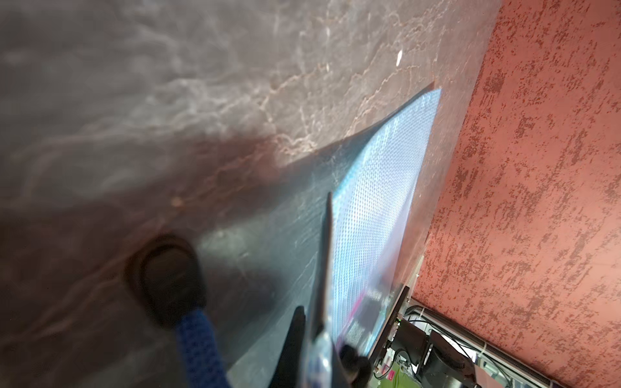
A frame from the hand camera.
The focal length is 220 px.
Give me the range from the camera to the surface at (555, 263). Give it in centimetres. ~50cm
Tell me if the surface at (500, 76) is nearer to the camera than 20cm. No
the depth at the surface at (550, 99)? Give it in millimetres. ~415mm
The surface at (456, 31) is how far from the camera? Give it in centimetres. ~19cm
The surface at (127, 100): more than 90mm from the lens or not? No
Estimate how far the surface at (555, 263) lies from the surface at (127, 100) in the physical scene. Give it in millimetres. ~776mm
